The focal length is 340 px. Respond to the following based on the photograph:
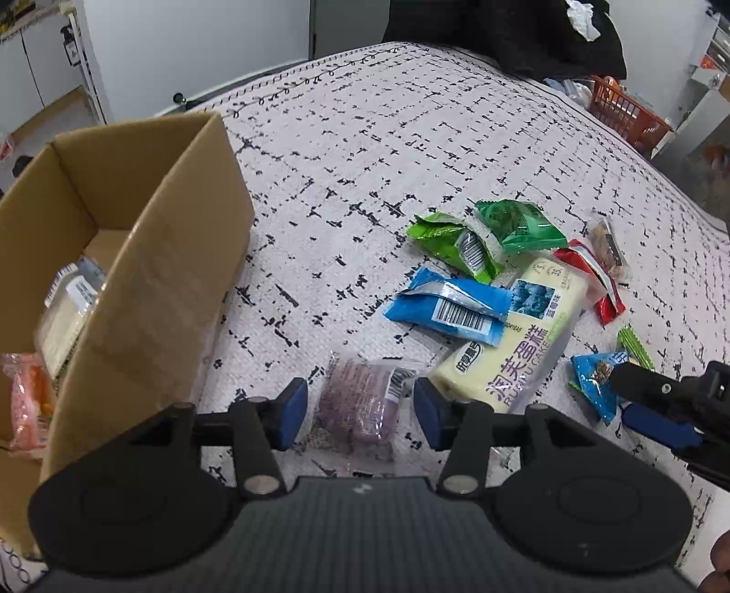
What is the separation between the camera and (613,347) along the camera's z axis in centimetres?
18.4

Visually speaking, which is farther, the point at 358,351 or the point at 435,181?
the point at 435,181

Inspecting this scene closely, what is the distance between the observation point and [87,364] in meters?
0.075

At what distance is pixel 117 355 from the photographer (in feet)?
0.287

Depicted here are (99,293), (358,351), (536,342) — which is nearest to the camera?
(99,293)

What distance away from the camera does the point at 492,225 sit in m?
0.233

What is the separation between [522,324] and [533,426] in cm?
9.7

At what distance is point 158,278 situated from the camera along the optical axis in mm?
109

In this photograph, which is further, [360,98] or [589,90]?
[589,90]

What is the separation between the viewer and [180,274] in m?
0.125

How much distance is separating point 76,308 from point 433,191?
0.854 ft

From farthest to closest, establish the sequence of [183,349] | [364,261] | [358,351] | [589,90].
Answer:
[589,90]
[364,261]
[358,351]
[183,349]

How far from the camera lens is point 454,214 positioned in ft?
0.790

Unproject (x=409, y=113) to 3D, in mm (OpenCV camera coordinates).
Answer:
(49, -198, 310)

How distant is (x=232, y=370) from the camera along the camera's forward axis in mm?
175

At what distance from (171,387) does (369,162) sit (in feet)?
0.740

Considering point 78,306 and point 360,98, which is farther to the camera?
point 360,98

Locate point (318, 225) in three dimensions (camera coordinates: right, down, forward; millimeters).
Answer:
(-30, -55, 231)

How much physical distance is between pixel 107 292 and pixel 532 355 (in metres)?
0.181

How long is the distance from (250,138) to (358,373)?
0.820 feet

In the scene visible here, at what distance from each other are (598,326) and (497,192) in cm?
13.7

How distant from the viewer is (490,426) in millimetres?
82

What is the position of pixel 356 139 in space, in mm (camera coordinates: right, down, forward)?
(-5, -148, 281)
